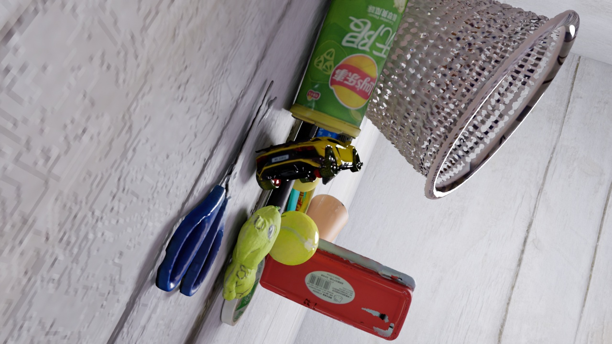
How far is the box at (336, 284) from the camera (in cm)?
61.2
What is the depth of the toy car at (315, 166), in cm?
42.2
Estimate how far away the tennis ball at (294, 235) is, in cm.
53.1
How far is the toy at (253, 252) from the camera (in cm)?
42.7
